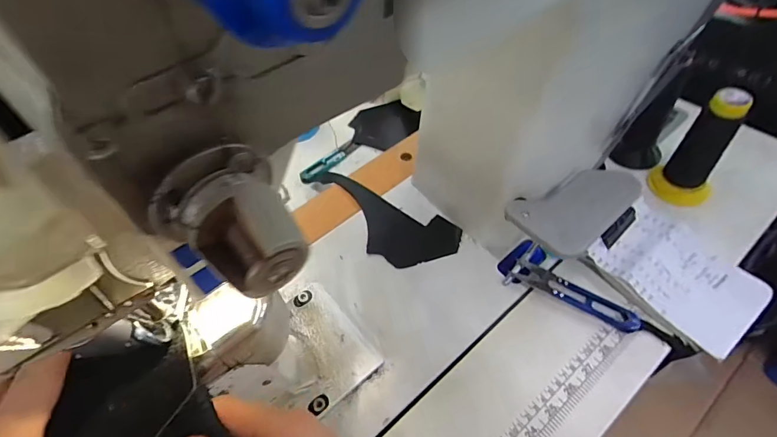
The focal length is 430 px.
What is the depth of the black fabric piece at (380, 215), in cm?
46.2
